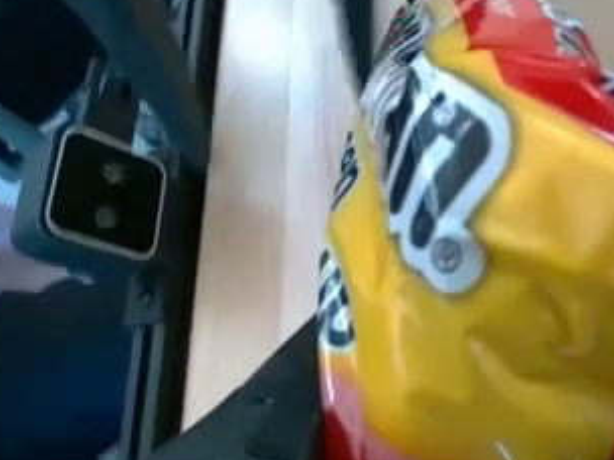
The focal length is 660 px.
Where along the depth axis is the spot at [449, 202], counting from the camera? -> 59mm
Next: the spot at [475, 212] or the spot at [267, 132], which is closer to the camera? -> the spot at [475, 212]
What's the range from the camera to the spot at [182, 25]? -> 314mm
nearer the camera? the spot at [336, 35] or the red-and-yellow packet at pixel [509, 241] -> the red-and-yellow packet at pixel [509, 241]
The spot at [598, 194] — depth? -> 54mm
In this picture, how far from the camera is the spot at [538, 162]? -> 56mm
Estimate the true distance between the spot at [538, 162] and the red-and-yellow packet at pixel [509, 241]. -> 8mm
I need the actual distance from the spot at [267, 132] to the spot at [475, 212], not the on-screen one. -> 196mm
